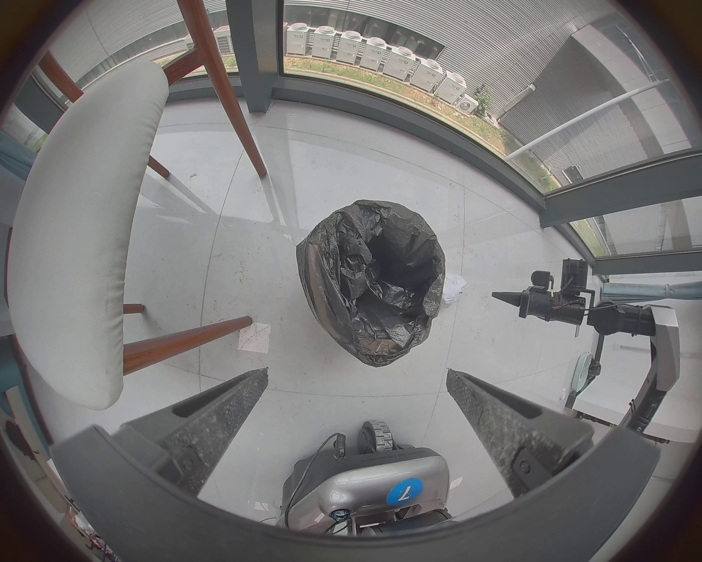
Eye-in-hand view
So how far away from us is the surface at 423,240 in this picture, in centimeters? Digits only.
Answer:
28.8
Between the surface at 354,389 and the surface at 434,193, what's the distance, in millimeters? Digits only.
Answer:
706
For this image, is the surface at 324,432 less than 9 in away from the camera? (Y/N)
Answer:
N
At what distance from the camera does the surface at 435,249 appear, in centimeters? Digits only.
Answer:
28.5
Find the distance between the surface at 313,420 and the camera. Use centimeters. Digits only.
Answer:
50.0
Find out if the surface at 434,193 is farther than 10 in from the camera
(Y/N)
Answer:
Y
